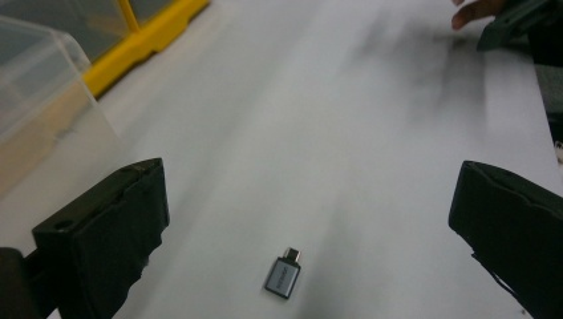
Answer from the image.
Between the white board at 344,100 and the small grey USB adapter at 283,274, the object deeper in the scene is the white board.
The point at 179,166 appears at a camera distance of 209 millimeters.
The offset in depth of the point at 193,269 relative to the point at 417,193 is -33 millimeters.
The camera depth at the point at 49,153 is 213 millimeters.
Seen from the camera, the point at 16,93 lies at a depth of 109 millimeters.
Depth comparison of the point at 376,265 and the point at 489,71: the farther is the point at 489,71.
